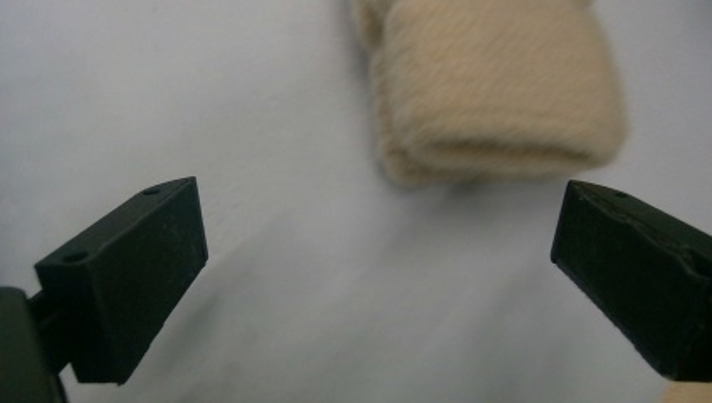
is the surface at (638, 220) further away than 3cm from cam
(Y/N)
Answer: Y
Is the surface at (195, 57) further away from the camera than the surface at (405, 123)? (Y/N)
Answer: Y
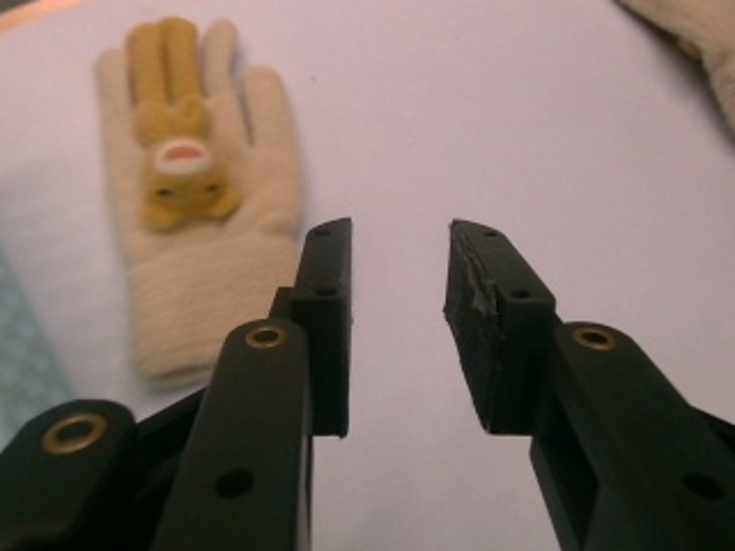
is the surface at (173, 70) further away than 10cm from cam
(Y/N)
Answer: Y
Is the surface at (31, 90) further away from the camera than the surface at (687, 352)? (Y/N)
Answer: Y
